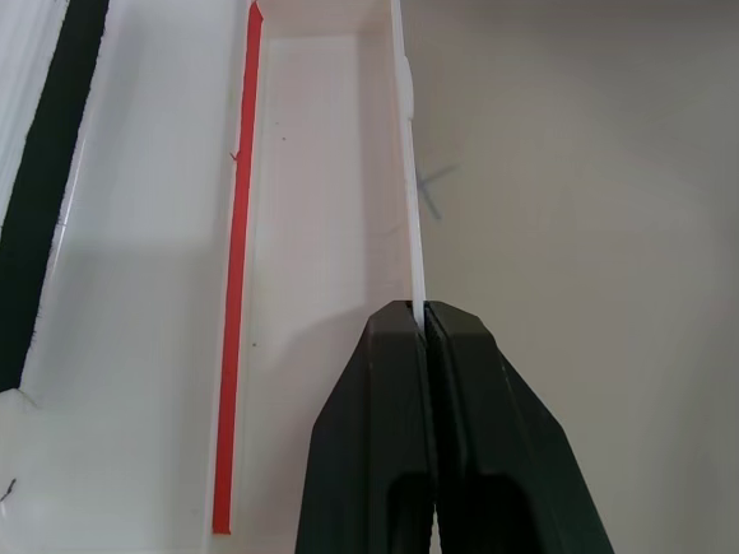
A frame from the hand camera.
Nearer to camera: the surface at <280, 338>, or the surface at <391, 375>? Answer: Should be the surface at <391, 375>.
what is distance of the surface at <316, 293> to the camera
Measure in cm. Answer: Around 11.8 cm.
Given the surface at <215, 476> and the surface at <324, 158>, return the one farther from the camera. Answer: The more distant is the surface at <324, 158>.
The surface at <405, 303> — depth (cm)? Answer: 9.5 cm, roughly.
